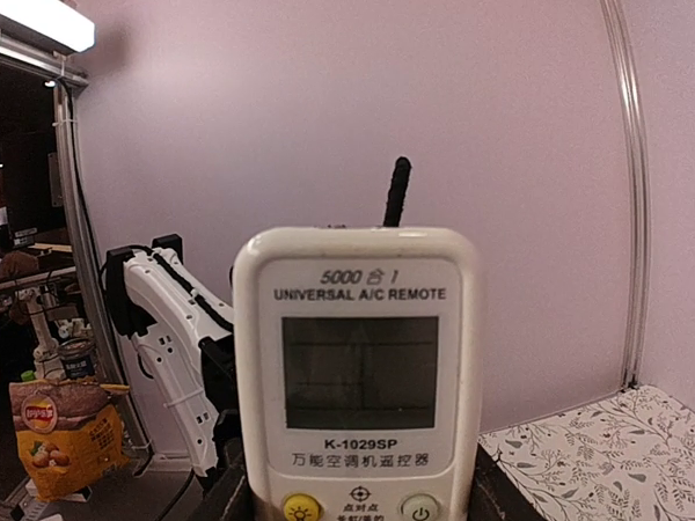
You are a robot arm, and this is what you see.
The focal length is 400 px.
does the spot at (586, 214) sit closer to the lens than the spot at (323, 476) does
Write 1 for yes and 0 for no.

0

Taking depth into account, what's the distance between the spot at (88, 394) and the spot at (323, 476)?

around 24.7 in

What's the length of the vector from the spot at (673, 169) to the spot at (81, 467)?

around 45.3 in

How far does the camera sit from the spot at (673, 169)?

around 20.8 in

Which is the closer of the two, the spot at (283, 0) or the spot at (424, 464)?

the spot at (424, 464)

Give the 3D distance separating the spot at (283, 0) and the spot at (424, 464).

around 26.3 in

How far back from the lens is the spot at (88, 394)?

around 20.4 in

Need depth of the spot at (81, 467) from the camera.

around 19.5 in

